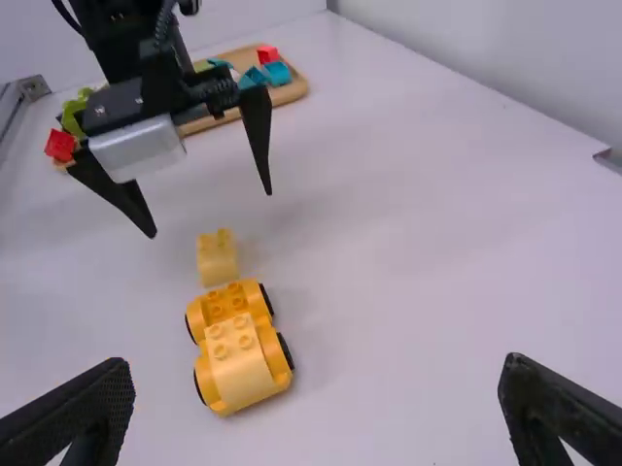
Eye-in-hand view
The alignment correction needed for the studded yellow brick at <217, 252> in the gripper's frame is 3 in left and 3 in down.
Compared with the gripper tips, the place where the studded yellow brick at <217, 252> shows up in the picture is higher.
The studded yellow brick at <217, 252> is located 10 in from the end effector's fingertips.
